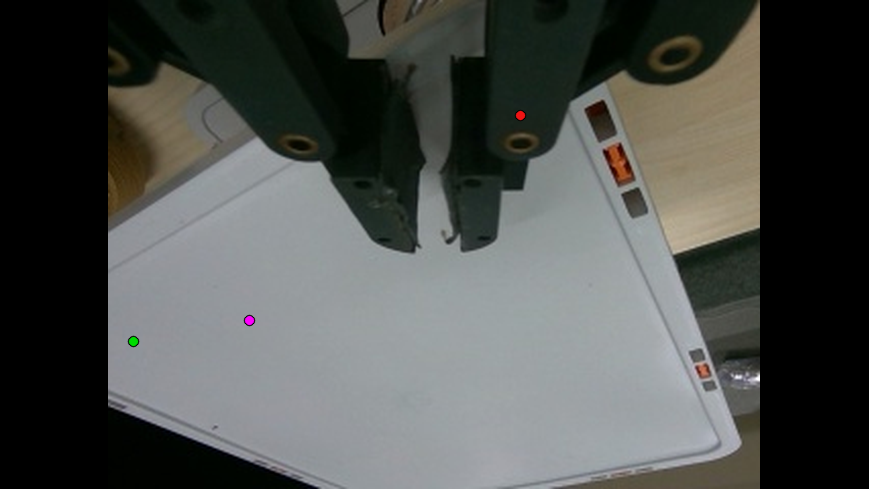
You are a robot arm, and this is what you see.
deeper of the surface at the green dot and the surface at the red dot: surface at the green dot
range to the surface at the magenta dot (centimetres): 16
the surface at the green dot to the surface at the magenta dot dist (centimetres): 5
